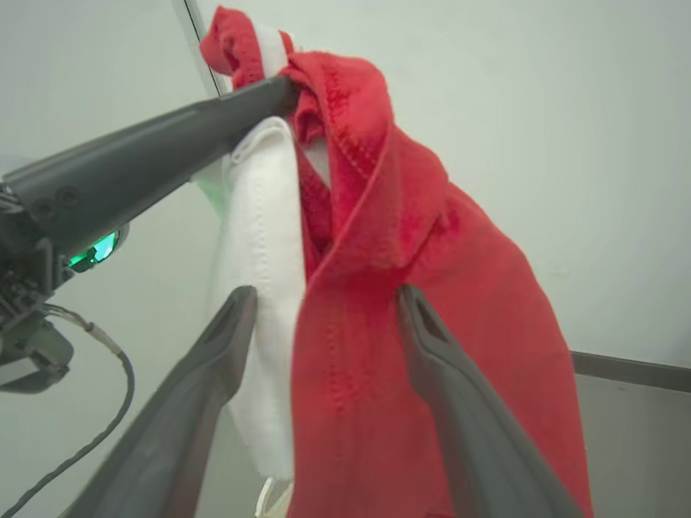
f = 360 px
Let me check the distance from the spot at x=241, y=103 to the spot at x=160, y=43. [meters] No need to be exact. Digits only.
0.74

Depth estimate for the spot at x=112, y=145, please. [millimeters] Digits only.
99

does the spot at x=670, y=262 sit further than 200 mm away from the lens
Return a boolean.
True

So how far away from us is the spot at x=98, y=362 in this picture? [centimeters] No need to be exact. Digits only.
59

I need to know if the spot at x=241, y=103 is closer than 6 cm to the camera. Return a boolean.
False

